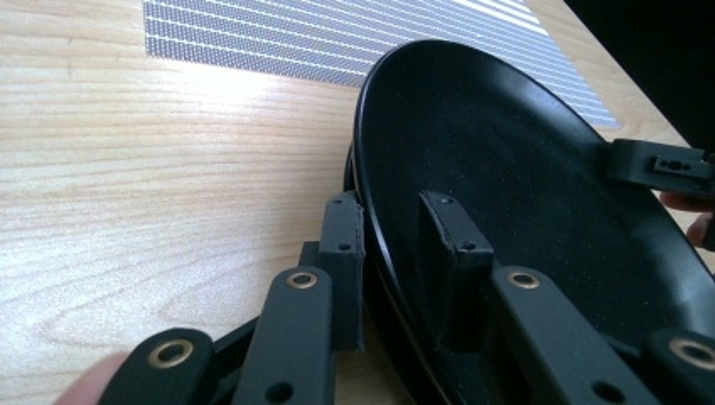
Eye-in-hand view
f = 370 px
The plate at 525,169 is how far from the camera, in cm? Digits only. 21.2
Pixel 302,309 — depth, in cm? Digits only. 6.3
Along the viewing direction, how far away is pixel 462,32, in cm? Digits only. 33.6
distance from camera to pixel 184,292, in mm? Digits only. 118
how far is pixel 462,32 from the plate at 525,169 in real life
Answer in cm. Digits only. 18.5
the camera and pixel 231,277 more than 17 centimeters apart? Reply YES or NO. NO
